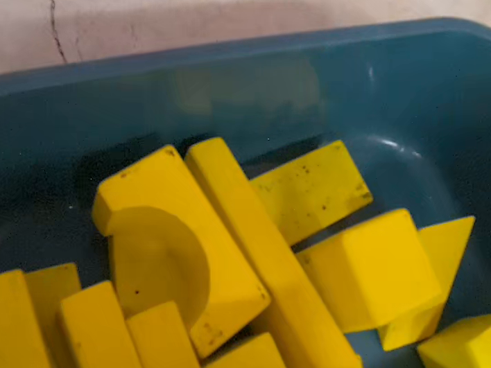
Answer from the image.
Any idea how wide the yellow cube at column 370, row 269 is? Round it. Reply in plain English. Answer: 4 cm or so.
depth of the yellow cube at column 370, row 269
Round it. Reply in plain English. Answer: Its depth is about 14 cm.
